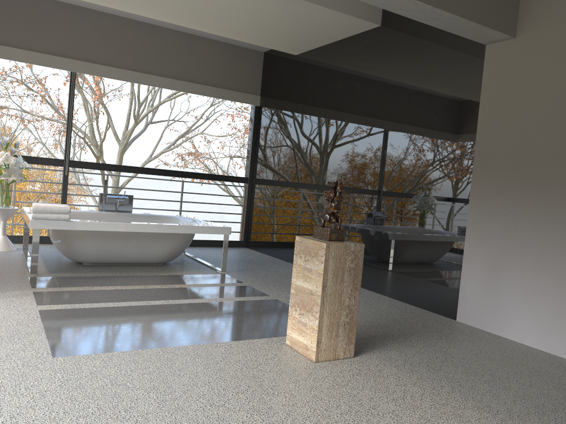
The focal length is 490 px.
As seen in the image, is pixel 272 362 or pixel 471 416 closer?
pixel 471 416

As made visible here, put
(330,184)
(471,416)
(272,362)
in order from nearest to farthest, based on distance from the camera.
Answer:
(471,416) → (272,362) → (330,184)

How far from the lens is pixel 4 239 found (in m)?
5.48

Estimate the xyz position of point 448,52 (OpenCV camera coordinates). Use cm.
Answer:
(148, -138, 438)

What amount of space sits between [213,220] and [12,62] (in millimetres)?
4103

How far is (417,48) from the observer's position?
4.71 meters

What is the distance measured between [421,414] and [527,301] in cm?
179

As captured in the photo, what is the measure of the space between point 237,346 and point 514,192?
2388mm

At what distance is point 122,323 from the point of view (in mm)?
3240

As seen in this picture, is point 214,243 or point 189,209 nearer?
point 214,243

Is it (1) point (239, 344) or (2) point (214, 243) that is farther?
(2) point (214, 243)

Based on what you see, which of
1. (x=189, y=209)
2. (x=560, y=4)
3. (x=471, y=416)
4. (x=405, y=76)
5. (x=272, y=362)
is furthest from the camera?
(x=189, y=209)

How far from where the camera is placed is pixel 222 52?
7.10 metres

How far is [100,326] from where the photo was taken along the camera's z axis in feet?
10.3

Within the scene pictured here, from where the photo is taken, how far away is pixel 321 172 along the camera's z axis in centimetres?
595

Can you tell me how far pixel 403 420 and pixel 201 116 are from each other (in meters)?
18.6

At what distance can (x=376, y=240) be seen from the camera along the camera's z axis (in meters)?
5.05

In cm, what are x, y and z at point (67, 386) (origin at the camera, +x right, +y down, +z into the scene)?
(-98, 82, 223)

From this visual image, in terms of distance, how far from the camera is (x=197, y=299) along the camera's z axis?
4.06 metres

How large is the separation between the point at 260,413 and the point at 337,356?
0.88 meters

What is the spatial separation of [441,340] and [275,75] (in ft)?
15.5

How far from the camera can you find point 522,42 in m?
3.77

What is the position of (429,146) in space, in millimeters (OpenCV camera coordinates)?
(1346, -563, 4512)
